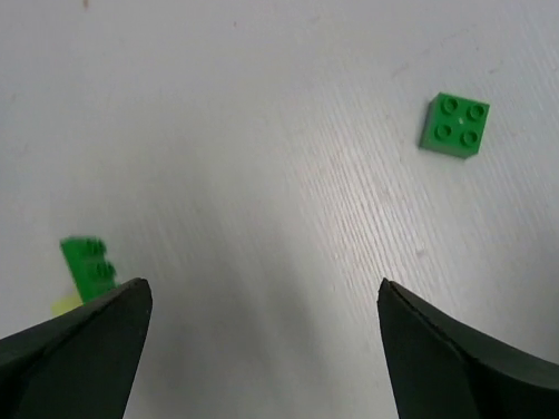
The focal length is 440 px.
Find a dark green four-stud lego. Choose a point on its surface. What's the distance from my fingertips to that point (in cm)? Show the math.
Where the fingertips would meet: at (263, 290), depth ≈ 14.9 cm
Dark green four-stud lego: at (455, 118), depth ≈ 26.3 cm
Forward = object depth - fingertip depth = 26.3 - 14.9 = 11.4 cm
Right of the fingertips ≈ 11.2 cm
Down from the fingertips ≈ -9.1 cm
Total distance = √(forward² + right² + down²) = √(11.4² + 11.2² + (-9.1)²) = 18.4 cm
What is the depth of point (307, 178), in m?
0.28
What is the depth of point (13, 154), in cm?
29.2
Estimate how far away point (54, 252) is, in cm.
29.1
